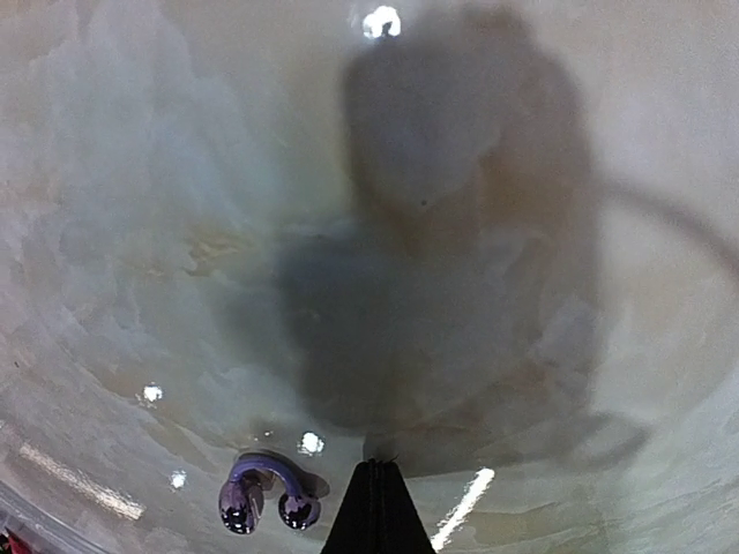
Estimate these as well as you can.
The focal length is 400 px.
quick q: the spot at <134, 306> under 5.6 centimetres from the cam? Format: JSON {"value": false}
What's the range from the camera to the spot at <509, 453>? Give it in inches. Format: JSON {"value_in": 3.5}
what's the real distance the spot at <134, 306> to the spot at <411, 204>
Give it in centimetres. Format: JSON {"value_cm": 6.8}
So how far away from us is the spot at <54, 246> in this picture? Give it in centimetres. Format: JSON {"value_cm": 7.7}
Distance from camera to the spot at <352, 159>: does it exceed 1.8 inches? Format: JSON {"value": true}
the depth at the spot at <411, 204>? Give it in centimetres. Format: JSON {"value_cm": 6.4}
